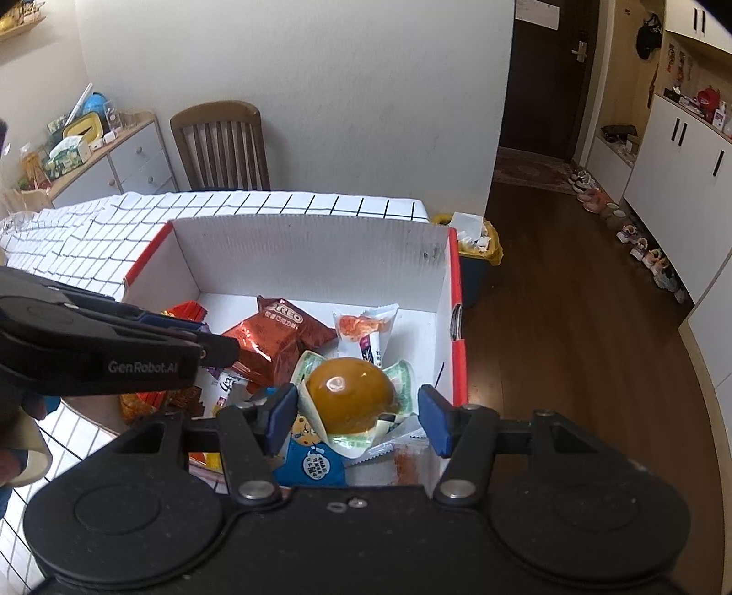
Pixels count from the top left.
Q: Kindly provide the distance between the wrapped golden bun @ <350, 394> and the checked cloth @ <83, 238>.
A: around 653 mm
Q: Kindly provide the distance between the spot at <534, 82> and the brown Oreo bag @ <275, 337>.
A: around 2653 mm
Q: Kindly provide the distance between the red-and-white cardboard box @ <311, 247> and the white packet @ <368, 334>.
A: around 98 mm
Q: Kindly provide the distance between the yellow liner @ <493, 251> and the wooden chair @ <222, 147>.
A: around 1030 mm
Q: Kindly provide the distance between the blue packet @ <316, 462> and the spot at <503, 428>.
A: around 157 mm
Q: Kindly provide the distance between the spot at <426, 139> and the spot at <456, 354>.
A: around 1022 mm
